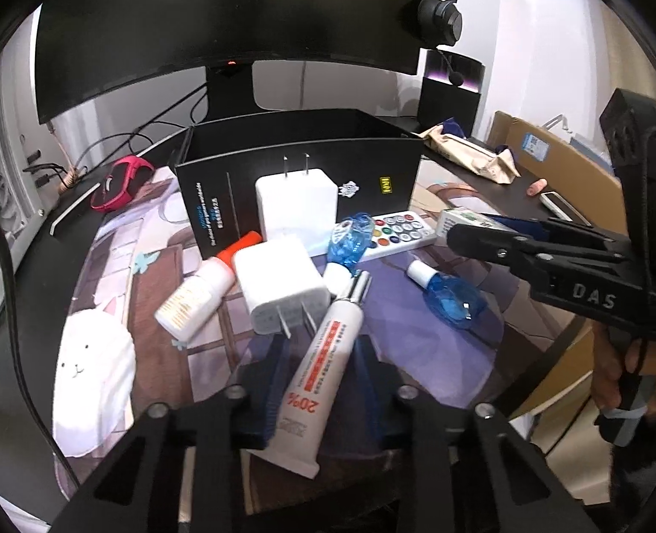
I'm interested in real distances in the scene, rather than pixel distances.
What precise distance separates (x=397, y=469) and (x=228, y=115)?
54.5cm

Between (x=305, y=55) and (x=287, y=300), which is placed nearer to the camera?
(x=287, y=300)

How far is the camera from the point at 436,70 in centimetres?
40.3

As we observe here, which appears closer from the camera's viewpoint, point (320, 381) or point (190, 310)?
point (320, 381)

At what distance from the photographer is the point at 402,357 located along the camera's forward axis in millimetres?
128

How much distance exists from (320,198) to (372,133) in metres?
0.134

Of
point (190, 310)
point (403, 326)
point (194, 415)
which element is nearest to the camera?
point (194, 415)

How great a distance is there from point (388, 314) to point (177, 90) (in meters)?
0.550

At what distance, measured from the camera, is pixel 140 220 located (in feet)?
0.689

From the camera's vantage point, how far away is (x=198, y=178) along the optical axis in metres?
0.134

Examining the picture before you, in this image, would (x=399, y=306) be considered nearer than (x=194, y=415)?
No

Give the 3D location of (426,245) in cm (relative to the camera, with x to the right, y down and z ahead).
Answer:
(7.8, -1.7, 19.7)

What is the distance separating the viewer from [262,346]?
130mm

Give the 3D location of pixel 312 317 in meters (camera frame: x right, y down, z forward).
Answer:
(-0.008, 0.026, 0.136)

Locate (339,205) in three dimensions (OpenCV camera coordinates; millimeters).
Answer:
(8, -44, 188)

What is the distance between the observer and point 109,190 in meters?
0.210

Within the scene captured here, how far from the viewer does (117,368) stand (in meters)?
0.106

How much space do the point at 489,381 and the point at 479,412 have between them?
7.3 centimetres

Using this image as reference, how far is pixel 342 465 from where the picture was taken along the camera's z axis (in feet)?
0.288

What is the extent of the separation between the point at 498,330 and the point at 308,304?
0.123 meters

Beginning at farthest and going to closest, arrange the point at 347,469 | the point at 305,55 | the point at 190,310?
the point at 305,55, the point at 190,310, the point at 347,469

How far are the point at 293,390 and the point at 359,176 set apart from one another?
0.144m

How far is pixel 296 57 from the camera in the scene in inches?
10.97
